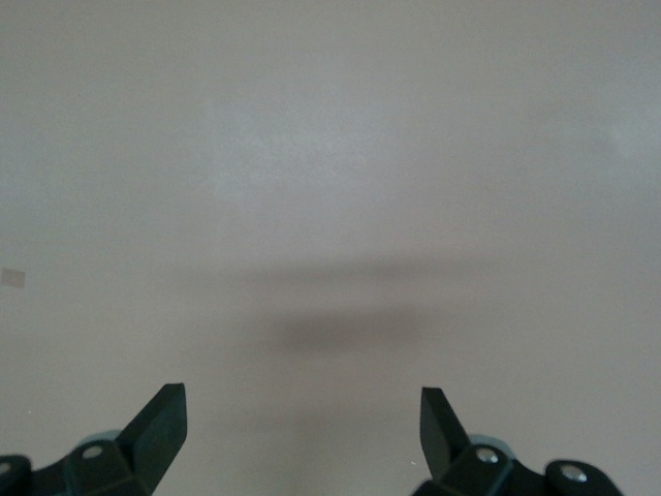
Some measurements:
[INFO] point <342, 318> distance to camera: 55.9 cm
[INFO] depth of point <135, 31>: 50.6 cm
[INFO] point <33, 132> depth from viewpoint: 51.6 cm
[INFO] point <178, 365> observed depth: 55.9 cm
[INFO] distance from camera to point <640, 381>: 58.8 cm
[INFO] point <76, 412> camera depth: 56.2 cm
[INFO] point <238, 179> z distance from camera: 53.2 cm
